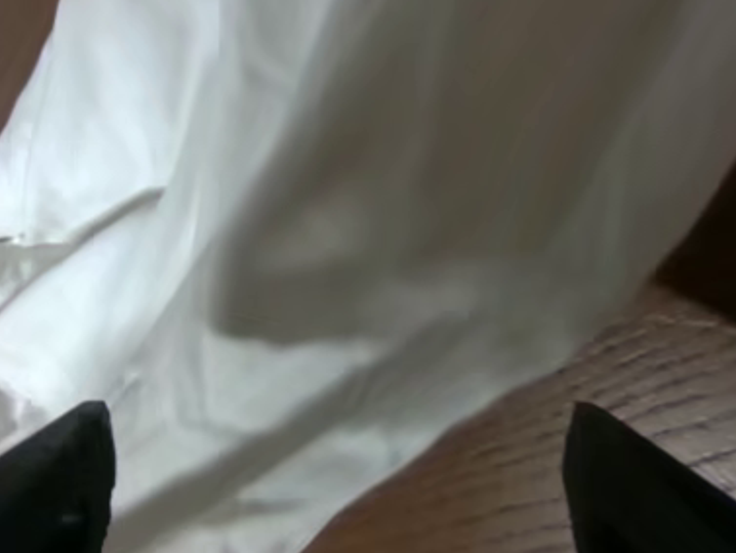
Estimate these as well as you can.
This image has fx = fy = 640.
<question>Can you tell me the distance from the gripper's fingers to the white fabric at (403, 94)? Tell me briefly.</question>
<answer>Close to 7.9 centimeters.</answer>
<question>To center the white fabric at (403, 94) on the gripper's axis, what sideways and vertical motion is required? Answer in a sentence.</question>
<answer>It's 1.4 centimeters to the right and 3.8 centimeters up.</answer>
